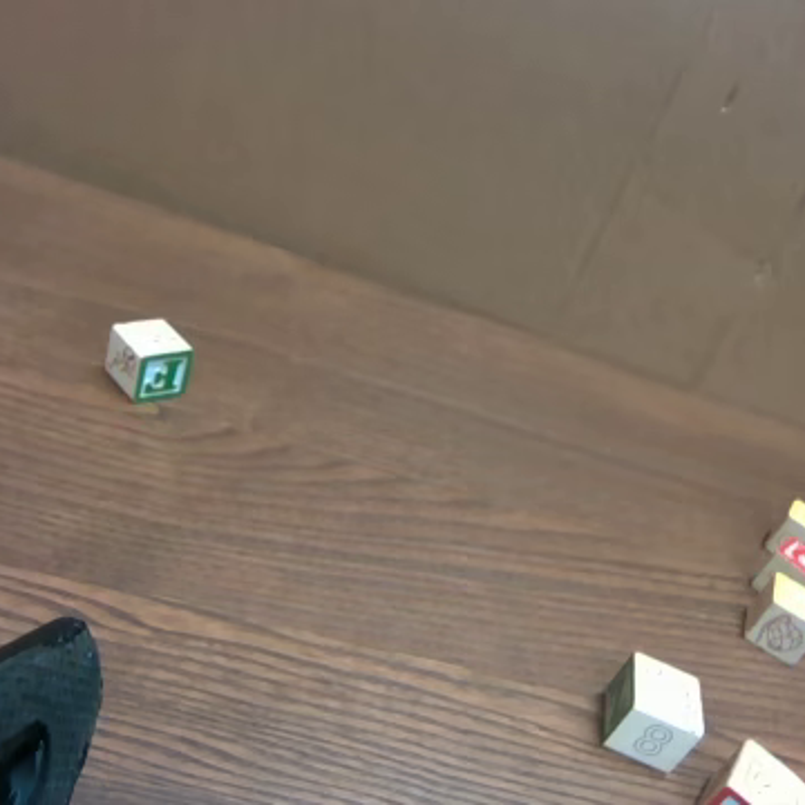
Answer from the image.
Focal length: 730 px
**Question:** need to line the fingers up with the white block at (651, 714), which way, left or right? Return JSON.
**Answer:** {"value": "right"}

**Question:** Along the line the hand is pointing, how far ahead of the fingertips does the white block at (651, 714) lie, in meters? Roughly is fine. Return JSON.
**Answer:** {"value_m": 0.13}

